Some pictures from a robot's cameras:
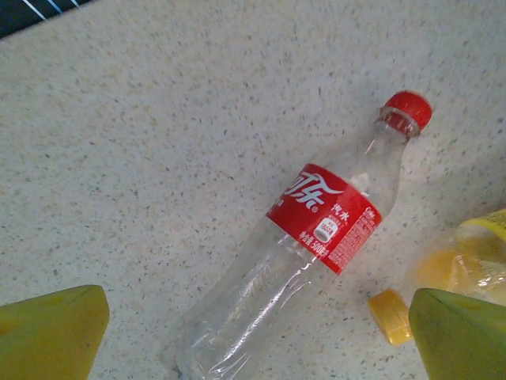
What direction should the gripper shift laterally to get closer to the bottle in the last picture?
right
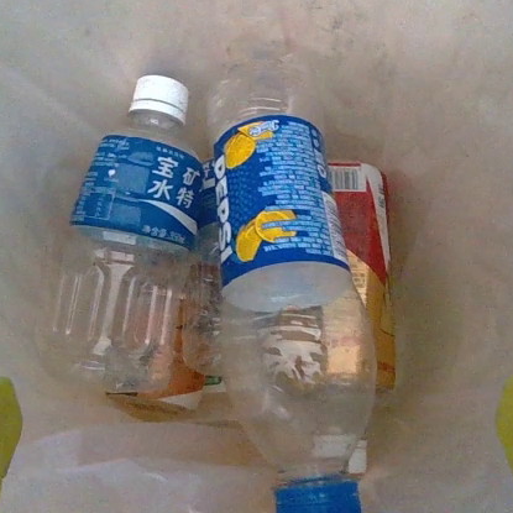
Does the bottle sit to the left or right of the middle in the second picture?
left
